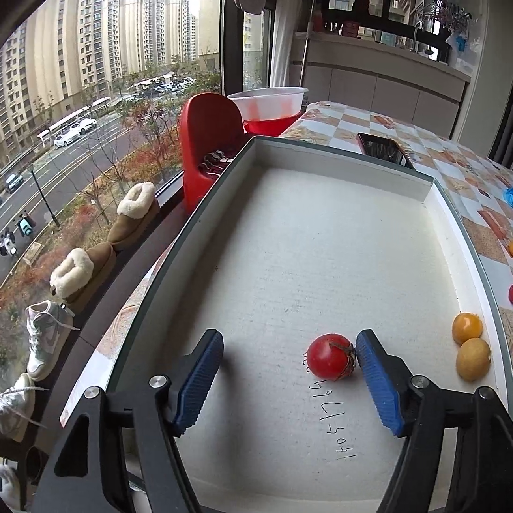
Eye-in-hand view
Would you say the red fruit @ (330, 356) is wider than 5 cm?
No

Estimate the distance that separates the brown fruit @ (473, 358) and the orange-yellow fruit @ (467, 328). Tell me briefly.
Roughly 2.6 cm in a straight line.

Compare the depth of the brown fruit @ (473, 358) and the big white box. Which is farther? Answer in a sentence.
The big white box is the farther one.

Roughly how far is the red fruit @ (330, 356) from the big white box @ (326, 245) in the actual scene? Answer in a sentence.
That's roughly 9.6 cm.

